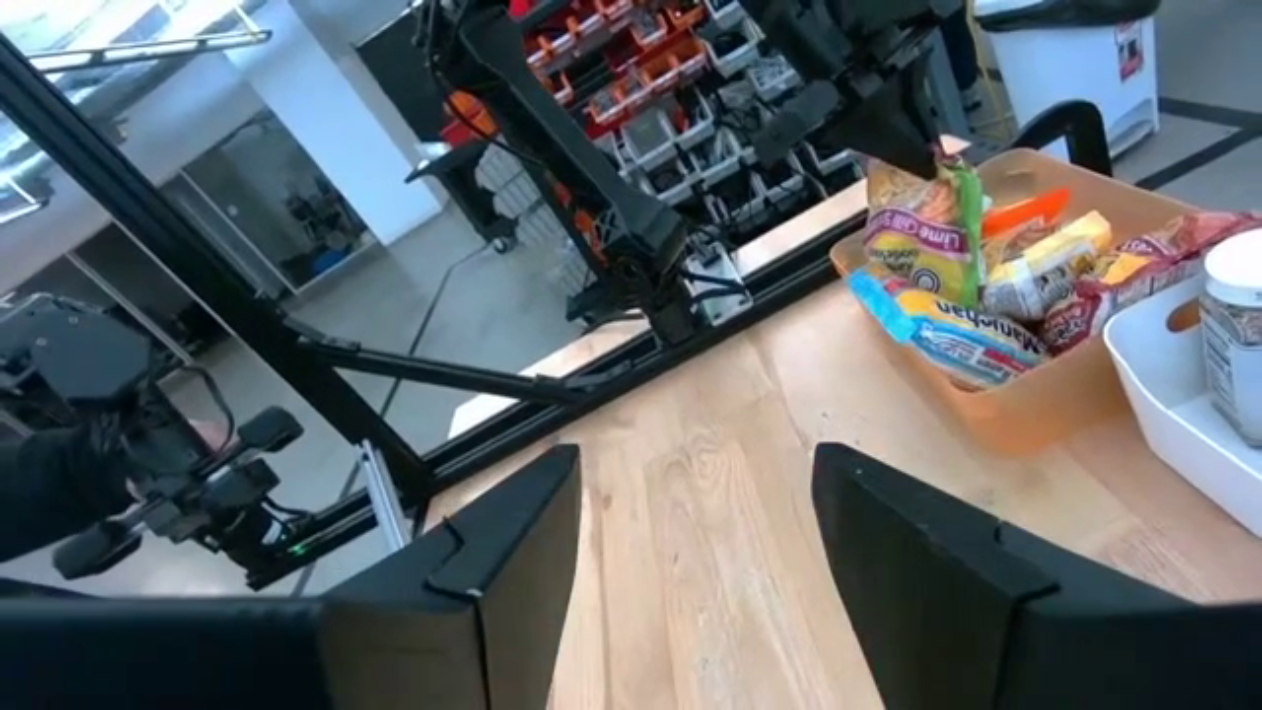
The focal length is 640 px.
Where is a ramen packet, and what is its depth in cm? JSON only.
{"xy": [921, 233], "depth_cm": 44.2}
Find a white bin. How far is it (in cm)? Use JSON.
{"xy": [1061, 62], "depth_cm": 179.8}
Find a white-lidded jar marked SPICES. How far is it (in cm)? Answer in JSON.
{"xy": [1219, 296], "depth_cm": 29.9}
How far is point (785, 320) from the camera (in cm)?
66.3
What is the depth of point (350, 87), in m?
5.282
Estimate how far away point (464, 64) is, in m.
0.550
